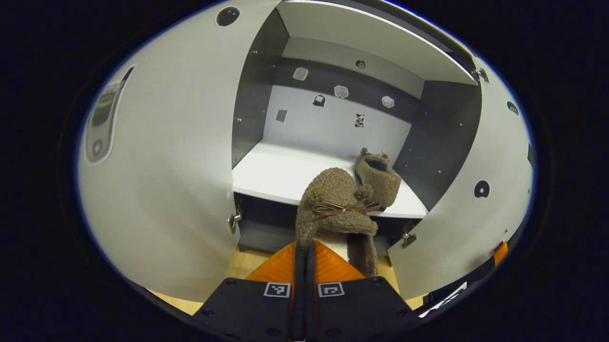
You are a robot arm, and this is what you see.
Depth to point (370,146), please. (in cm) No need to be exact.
51
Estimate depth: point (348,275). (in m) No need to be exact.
0.07
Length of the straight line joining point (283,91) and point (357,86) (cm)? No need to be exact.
24
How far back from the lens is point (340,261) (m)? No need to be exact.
0.09
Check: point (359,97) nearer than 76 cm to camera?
yes
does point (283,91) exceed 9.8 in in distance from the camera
yes
